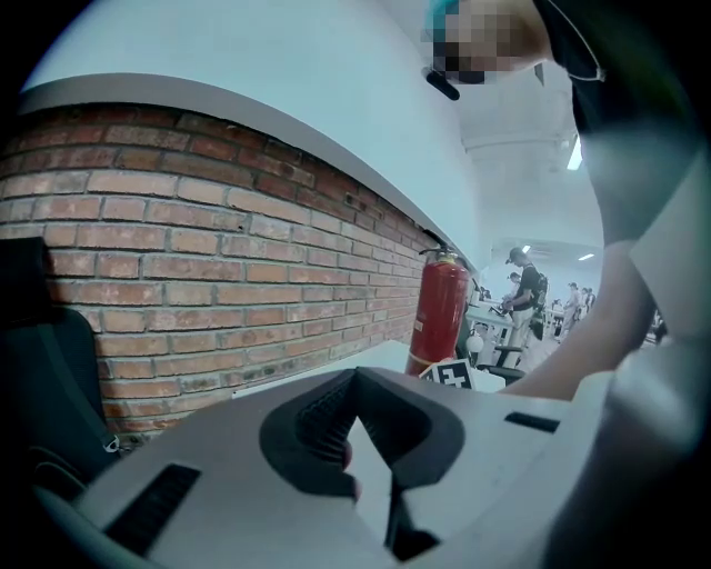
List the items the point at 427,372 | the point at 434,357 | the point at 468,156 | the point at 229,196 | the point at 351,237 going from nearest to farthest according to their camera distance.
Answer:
the point at 427,372 → the point at 229,196 → the point at 434,357 → the point at 351,237 → the point at 468,156

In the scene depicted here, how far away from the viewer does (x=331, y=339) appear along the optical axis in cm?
60.6

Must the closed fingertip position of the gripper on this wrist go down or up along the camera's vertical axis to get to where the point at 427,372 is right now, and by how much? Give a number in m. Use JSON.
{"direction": "down", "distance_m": 0.104}

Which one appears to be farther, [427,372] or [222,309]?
[222,309]

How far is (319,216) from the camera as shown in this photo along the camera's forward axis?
0.50 metres

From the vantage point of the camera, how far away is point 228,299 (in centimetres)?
35.1

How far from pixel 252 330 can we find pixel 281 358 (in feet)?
0.43

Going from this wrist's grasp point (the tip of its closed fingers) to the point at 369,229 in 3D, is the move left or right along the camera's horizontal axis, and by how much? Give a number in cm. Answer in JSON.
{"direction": "right", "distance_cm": 5.3}

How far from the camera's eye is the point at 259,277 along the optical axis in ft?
1.32

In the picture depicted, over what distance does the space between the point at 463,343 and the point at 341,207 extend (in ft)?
4.24

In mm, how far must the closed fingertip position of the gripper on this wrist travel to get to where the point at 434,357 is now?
380

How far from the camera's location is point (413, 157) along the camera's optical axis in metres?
0.60

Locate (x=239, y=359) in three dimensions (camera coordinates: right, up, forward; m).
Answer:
(-0.310, -0.201, 0.378)

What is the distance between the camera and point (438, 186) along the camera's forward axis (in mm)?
831

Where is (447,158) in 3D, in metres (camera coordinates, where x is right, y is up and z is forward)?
(0.662, 0.909, 0.948)

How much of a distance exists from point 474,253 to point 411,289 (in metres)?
1.72

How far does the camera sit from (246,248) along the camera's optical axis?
1.209 feet

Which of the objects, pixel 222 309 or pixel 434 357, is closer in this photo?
pixel 222 309

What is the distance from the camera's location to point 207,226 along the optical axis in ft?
0.97

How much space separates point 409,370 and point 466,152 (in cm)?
245.3

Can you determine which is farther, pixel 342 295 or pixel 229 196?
pixel 342 295

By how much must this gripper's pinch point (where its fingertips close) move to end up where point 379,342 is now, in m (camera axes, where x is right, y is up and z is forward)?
(0.120, -0.250, 0.734)

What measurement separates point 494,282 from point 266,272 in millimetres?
5609

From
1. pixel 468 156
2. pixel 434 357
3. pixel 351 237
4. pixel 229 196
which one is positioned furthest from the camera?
pixel 468 156

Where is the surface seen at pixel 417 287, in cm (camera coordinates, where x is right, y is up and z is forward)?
(42.2, -1.7, 109.5)

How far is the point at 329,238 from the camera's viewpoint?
544 mm

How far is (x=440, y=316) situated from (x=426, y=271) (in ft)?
0.40
